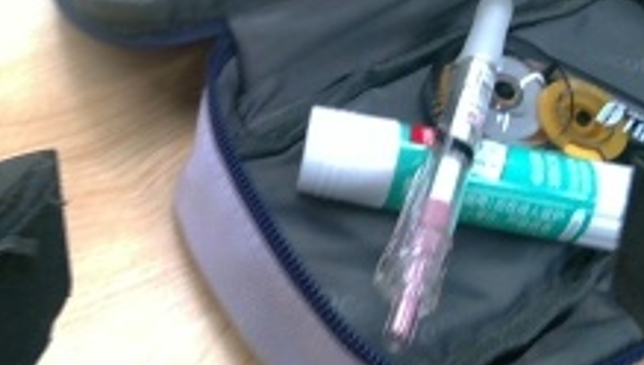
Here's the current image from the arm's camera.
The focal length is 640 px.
Prompt: how much deeper in the frame is the spot at pixel (492, 357) than the spot at pixel (419, 313)
No need to be exact. Tell me briefly.
Response: It's 1 inch deeper.

Prompt: Please determine how far apart the spot at pixel (310, 72) and the spot at pixel (1, 16) are. No need to be exact. Tell me briefly.
Response: I get 4 inches.

Prompt: Roughly how far is the spot at pixel (69, 325) from the spot at pixel (530, 207) in the actual scene? No need to be exact. Tell me briefly.
Response: That's roughly 5 inches.

Prompt: Does the spot at pixel (1, 16) lie beyond 10 inches of the camera? Answer yes or no.
Response: no

Prompt: In three-dimensional space, how far apart are the spot at pixel (172, 7) and the spot at pixel (492, 357)? No need to be exact. Tell me briefly.
Response: Straight line: 5 inches.

